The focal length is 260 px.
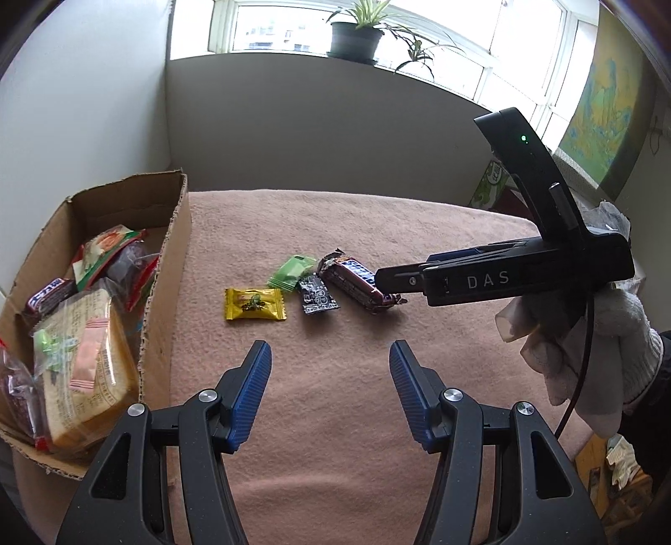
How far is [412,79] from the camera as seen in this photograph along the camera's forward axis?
54.2cm

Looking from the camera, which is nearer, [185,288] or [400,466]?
[400,466]

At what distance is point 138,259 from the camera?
15.4 cm

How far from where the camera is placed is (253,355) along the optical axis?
0.102m

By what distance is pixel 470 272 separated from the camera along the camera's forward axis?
4.29 inches

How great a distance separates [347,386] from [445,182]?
894 millimetres

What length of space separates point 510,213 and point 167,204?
982mm

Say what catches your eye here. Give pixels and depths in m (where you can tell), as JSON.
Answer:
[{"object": "bar", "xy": [356, 281], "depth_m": 0.213}, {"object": "yellow packet", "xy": [255, 303], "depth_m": 0.191}, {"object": "open cardboard box", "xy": [167, 267], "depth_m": 0.146}, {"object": "green packet", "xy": [292, 271], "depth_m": 0.222}, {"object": "potted plant", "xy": [356, 38]}, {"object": "black packet", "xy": [316, 294], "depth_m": 0.206}]

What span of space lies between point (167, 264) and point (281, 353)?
10.1cm

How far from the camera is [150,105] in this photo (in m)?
0.383

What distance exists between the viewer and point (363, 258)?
10.13 inches

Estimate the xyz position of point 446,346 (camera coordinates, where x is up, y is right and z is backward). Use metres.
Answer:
(-0.059, 0.100, -0.204)

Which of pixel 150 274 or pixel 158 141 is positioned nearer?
pixel 150 274

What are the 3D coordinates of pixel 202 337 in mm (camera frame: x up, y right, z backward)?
(-43, -95, -171)

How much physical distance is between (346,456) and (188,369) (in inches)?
4.73

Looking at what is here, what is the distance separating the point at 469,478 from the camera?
1.58 inches

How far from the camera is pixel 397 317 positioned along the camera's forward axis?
8.55 inches

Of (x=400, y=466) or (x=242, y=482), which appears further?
(x=400, y=466)
